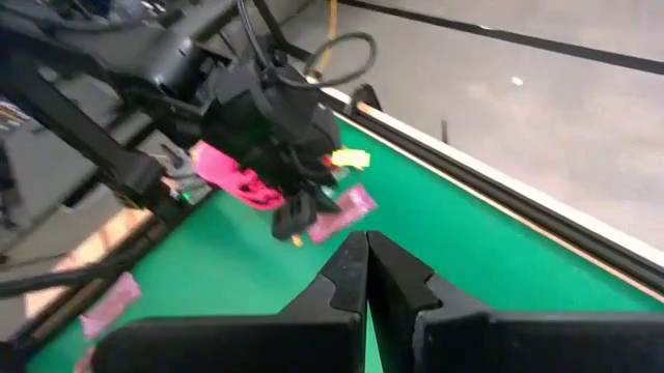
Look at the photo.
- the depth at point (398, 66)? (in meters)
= 2.11
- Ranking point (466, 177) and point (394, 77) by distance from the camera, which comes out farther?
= point (394, 77)
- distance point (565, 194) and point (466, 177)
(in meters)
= 1.06
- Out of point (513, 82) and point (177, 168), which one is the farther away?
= point (513, 82)
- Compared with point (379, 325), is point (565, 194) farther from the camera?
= yes
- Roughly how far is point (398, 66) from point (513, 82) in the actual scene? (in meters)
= 0.69
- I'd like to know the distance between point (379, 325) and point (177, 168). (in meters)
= 0.74
